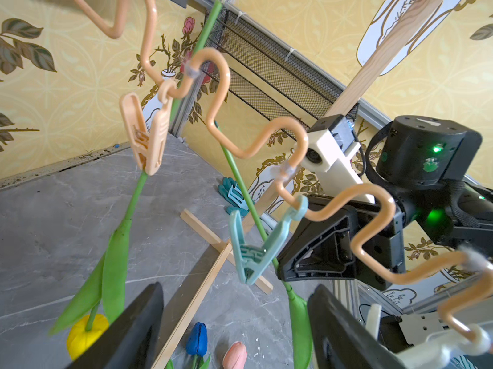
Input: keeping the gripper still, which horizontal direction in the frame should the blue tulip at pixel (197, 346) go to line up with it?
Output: Right
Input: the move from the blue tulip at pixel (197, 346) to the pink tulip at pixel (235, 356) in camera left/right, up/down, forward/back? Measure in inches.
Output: 2.4 inches to the right, 1.1 inches down and 0.6 inches forward
